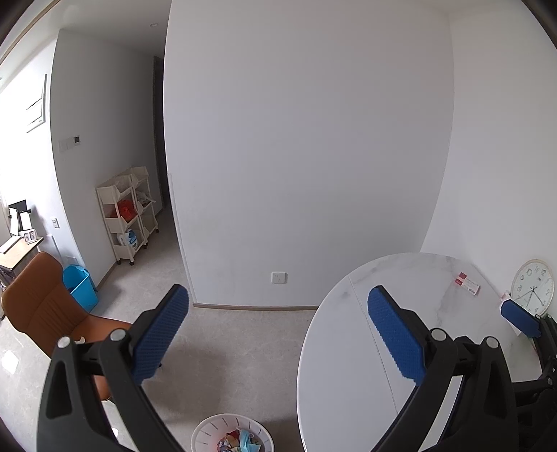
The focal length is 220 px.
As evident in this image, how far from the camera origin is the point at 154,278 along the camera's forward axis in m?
1.78

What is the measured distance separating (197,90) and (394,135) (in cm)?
104.8

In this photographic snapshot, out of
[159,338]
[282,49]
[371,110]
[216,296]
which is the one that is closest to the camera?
[159,338]

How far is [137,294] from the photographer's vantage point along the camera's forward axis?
157.1 cm

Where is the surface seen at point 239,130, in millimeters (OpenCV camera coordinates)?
(-190, -465, 1000)

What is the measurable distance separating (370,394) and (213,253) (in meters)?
1.15

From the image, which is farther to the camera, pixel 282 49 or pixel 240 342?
pixel 240 342

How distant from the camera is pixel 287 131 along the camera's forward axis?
3.324 feet

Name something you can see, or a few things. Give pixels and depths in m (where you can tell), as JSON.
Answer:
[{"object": "blue face mask", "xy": [247, 447]}, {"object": "round marble table", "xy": [340, 373], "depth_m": 0.467}, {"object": "cream shelf cart", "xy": [128, 214], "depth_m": 1.806}, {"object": "white slotted trash basket", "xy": [210, 432]}, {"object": "blue bin", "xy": [81, 288]}]

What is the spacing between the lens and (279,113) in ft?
3.18

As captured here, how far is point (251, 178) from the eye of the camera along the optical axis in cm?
112.0

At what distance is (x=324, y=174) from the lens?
3.673 feet

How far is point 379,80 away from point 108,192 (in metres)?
2.21

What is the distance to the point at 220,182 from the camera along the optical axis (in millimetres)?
1120

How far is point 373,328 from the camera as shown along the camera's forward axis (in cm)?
59.4

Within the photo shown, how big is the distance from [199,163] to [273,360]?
1232 mm

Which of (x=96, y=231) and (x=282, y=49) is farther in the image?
(x=96, y=231)

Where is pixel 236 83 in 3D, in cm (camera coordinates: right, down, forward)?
(-20.1, -68.1, 88.7)
